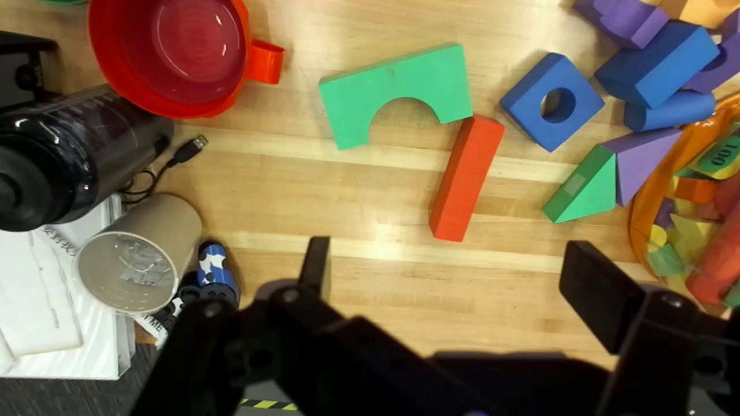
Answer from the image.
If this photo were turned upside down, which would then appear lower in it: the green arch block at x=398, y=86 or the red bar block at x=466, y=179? the green arch block
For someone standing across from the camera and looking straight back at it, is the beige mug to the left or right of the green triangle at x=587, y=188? right
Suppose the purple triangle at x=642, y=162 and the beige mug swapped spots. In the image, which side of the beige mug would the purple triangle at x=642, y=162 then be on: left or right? left
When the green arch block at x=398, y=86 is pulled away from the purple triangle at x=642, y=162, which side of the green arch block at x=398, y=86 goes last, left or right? right
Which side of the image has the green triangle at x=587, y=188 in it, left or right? right
